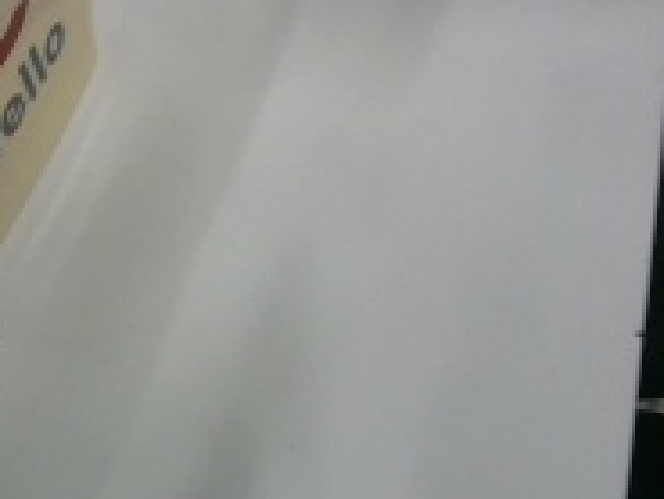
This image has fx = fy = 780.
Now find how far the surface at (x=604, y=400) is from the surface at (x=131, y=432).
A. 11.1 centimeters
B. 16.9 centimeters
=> B
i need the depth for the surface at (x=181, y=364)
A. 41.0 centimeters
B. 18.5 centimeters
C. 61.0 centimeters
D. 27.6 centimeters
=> D
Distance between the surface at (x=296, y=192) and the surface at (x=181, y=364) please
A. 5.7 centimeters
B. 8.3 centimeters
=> B
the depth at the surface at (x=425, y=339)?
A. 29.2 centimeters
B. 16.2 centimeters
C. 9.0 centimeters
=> A
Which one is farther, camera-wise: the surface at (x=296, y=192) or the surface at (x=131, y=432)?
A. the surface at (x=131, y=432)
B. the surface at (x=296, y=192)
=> B
